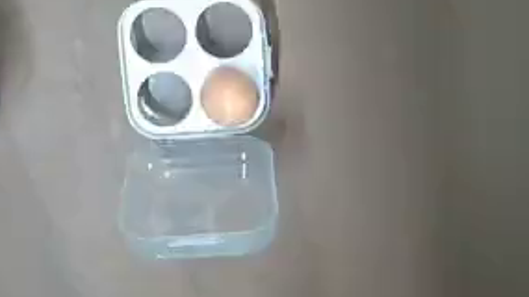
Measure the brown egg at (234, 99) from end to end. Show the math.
True span ~ 4.1 cm
Edges: (203, 84), (254, 109)
Span in pixels = sqrt((254 - 203)**2 + (109 - 84)**2) = 57 px
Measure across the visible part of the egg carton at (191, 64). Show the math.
True span ~ 10.8 cm
Edges: (120, 71), (270, 58)
Span in pixels = sqrt((270 - 120)**2 + (71 - 58)**2) = 151 px
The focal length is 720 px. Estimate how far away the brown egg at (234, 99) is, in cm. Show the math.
Distance = focal length * true span / span in pixels = 720 * 4.1 / 57 = 51.8 cm
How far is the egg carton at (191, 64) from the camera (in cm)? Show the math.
Distance = focal length * true span / span in pixels = 720 * 10.8 / 151 = 51.5 cm
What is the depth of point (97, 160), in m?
0.569
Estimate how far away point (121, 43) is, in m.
0.518
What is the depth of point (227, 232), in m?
0.447
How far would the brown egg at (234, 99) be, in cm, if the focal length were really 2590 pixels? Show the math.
Distance = focal length * true span / span in pixels = 2590 * 4.1 / 57 = 186.3 cm
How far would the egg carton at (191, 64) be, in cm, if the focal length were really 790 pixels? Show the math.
Distance = focal length * true span / span in pixels = 790 * 10.8 / 151 = 56.5 cm
